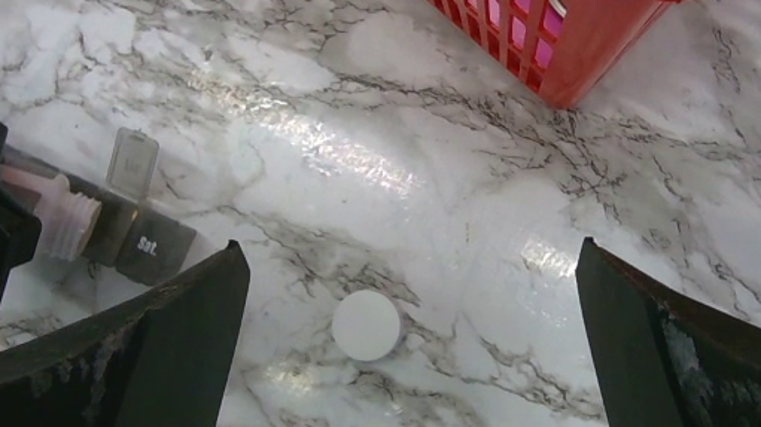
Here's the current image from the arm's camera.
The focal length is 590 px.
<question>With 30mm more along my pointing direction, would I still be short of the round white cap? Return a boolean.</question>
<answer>true</answer>
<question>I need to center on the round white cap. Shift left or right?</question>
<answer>Confirmed: left.</answer>
